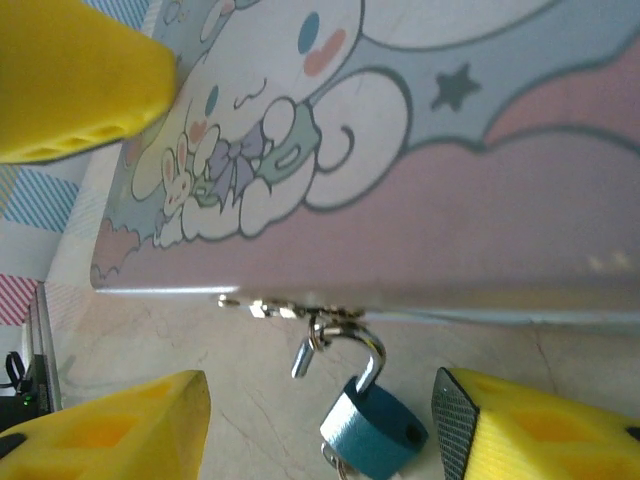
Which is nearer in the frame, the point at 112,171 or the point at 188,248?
the point at 188,248

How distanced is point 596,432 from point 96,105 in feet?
0.450

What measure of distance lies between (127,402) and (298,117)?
2.45 inches

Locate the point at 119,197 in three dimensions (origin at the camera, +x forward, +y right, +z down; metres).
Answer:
(0.129, -0.064, -0.014)

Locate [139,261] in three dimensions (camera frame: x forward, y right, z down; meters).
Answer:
(0.101, -0.045, 0.005)

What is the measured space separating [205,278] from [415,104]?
49 millimetres

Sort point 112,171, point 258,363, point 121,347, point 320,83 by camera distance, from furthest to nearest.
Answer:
point 112,171 → point 121,347 → point 258,363 → point 320,83

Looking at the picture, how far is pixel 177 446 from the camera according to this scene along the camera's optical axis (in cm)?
7.6

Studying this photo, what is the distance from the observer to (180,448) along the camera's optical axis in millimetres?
77

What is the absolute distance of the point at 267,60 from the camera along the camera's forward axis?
79 millimetres

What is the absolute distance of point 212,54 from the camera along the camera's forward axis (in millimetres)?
101

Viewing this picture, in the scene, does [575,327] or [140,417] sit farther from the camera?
[575,327]

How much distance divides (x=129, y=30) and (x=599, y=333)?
0.144 m

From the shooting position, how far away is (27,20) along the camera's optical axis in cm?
10.5

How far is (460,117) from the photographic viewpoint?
0.043m

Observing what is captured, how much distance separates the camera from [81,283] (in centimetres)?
44.2

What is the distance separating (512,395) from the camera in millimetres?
75
